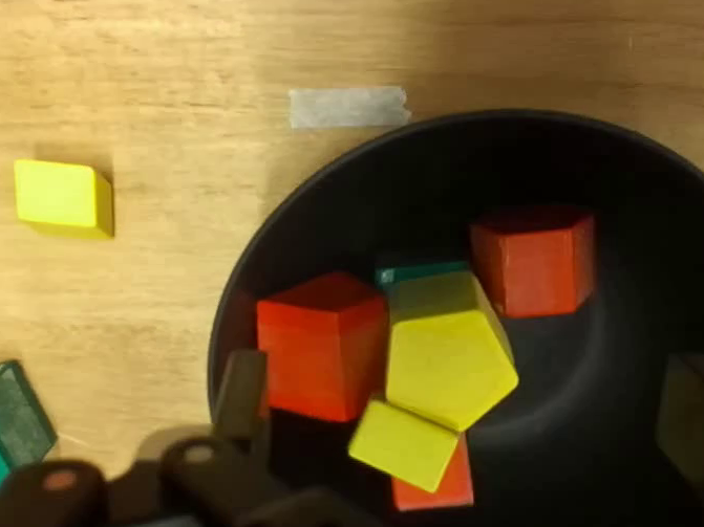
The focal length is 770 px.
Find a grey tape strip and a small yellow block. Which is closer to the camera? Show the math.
Grey tape strip: at (348, 107), depth: about 26.2 cm
Small yellow block: at (405, 444), depth: about 22.4 cm
Depths: 22.4 < 26.2
Closer to the camera: small yellow block
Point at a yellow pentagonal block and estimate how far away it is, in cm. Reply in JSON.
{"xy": [449, 368], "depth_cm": 22.0}
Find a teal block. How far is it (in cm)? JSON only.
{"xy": [423, 270], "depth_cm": 25.0}
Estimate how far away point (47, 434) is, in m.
0.313
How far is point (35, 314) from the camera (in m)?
0.300
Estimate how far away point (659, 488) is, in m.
0.261
